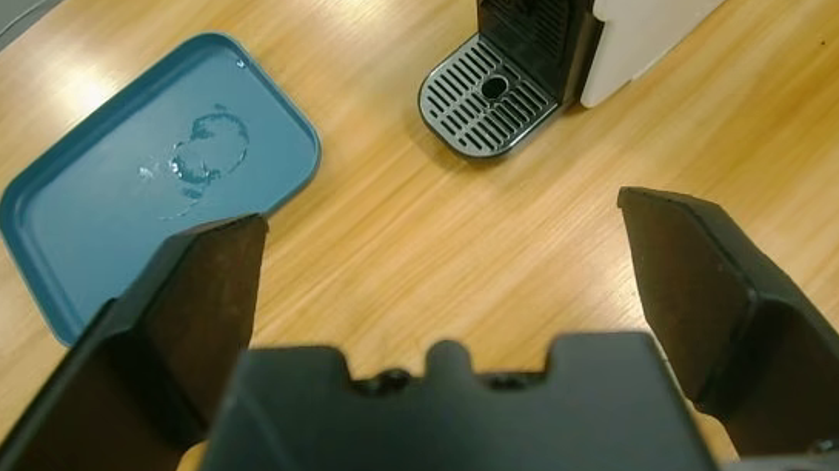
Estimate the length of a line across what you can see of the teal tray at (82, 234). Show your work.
Physical size: about 23.9 cm
Edges: (25, 282), (277, 89)
Size in pixels = sqrt((277 - 25)^2 + (282 - 89)^2) = 317 px
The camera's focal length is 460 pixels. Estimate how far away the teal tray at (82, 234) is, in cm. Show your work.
Distance = focal length * physical size / size in pixels = 460 * 23.9 / 317 = 34.7 cm
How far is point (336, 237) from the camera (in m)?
0.33
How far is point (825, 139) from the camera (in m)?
0.31
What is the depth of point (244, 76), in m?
0.37
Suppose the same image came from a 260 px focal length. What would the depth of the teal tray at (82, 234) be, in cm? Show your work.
Distance = focal length * physical size / size in pixels = 260 * 23.9 / 317 = 19.6 cm
